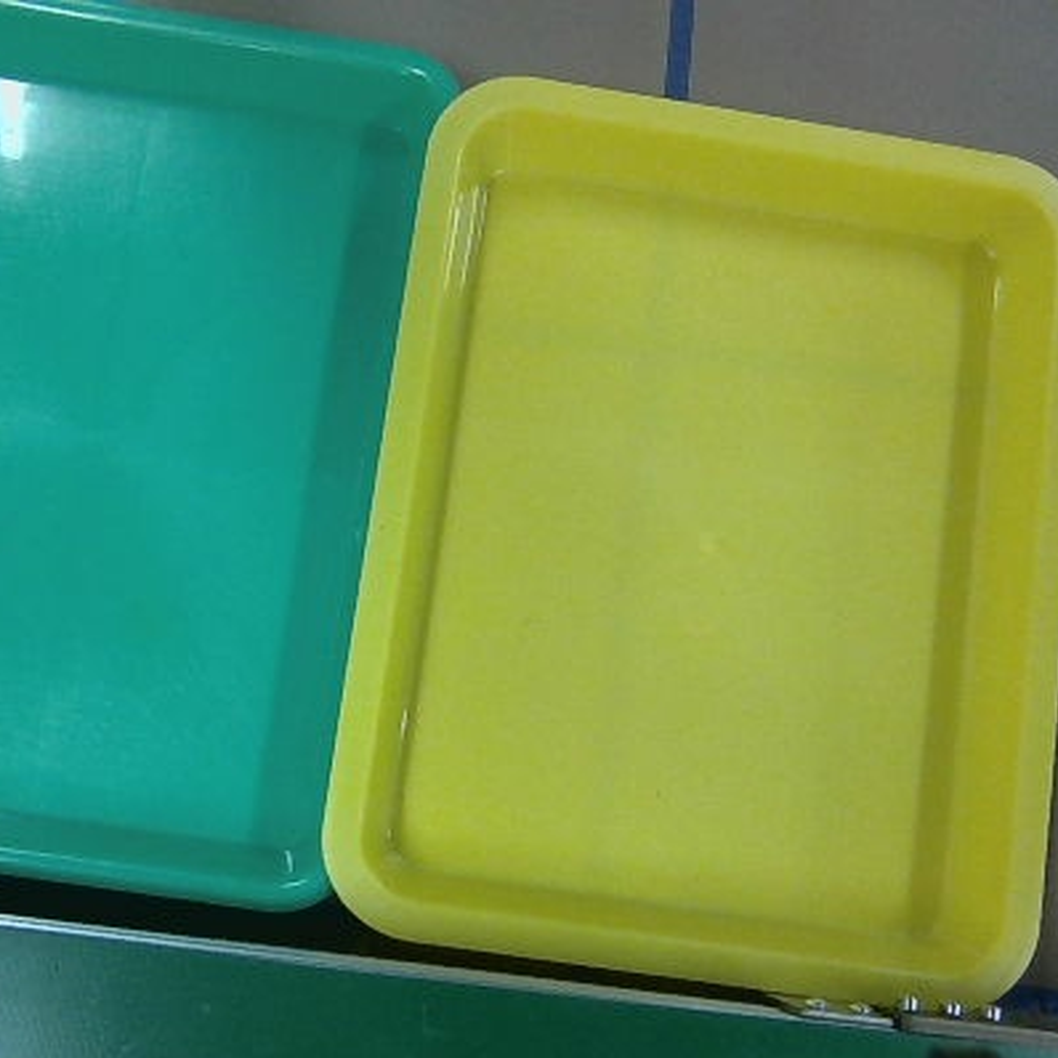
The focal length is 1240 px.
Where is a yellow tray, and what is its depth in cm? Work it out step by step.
Pixel: (700, 697)
Edge pixels: (667, 972), (789, 122)
Span in the image = √((789 − 667)² + (972 − 122)²) = 859 px
True span ≈ 32.9 cm
Distance from the camera = focal length × true span ÷ span in the image = 1240 × 32.9 ÷ 859 = 47.5 cm
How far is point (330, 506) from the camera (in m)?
0.482
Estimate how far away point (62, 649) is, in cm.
47.0
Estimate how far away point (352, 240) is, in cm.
49.6
